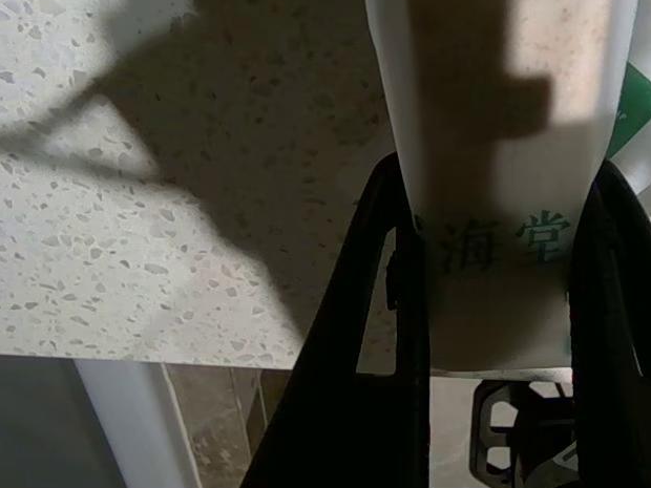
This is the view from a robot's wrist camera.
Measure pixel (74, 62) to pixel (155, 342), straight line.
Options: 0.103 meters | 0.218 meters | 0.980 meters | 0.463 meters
0.103 meters
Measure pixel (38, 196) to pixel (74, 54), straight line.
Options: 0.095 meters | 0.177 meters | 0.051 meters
0.051 meters
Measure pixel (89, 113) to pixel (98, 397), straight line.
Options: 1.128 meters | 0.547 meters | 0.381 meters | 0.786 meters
0.547 meters
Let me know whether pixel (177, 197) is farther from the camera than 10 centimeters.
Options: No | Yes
Yes
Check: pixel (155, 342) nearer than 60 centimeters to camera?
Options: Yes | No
Yes
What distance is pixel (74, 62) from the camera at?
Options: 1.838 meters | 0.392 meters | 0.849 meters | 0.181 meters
0.181 meters
